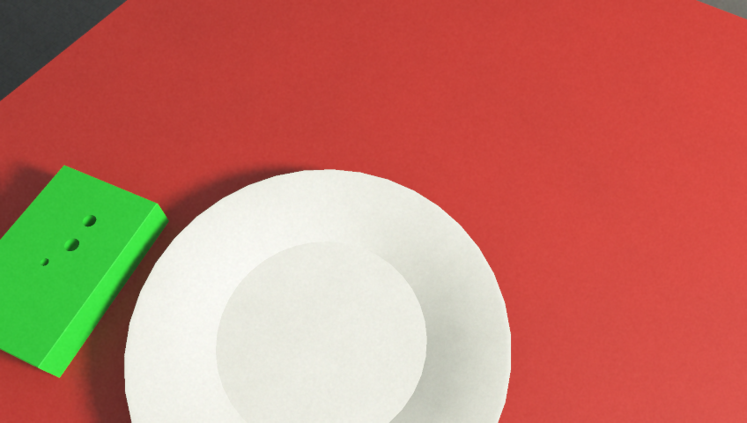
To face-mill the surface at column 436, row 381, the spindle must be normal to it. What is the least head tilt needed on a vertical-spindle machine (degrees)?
About 20°.
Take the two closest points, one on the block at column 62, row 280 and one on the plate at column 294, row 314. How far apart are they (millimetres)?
About 19 mm.
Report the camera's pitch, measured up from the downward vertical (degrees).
About 29°.
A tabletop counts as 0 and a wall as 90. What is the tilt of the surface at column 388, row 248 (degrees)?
About 20°.
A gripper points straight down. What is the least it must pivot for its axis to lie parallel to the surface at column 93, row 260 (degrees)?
About 90°.
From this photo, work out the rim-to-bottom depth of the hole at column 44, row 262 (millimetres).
About 4 mm.
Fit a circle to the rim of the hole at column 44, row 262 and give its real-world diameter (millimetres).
About 5 mm.
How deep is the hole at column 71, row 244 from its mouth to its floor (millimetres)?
About 8 mm.
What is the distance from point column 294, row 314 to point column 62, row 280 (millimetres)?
About 136 mm.
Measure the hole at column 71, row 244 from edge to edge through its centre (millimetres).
About 9 mm.
